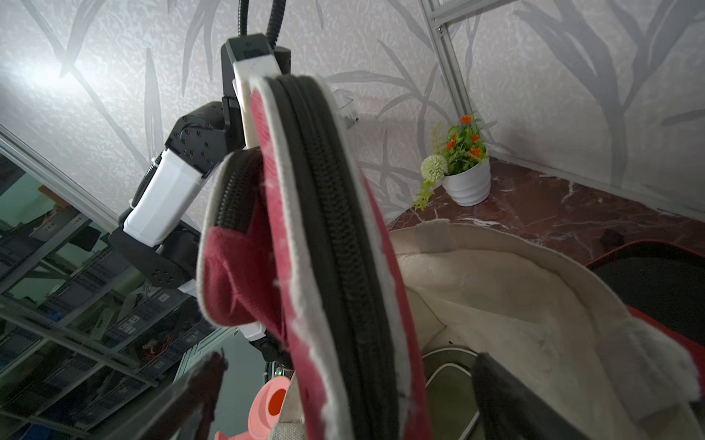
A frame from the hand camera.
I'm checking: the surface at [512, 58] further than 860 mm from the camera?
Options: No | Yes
No
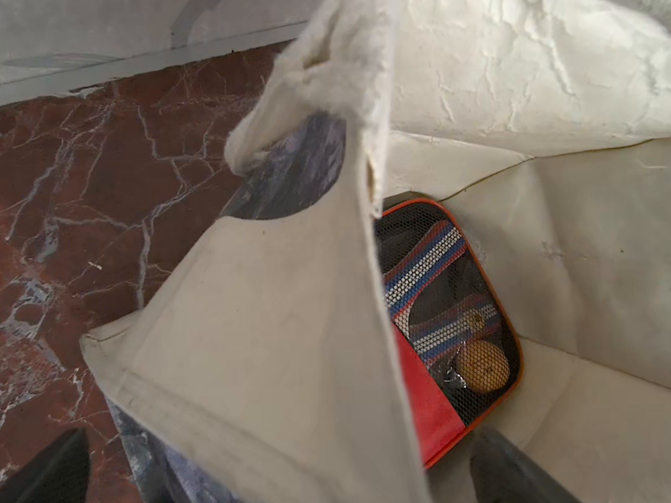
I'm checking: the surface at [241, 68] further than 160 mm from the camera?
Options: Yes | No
Yes
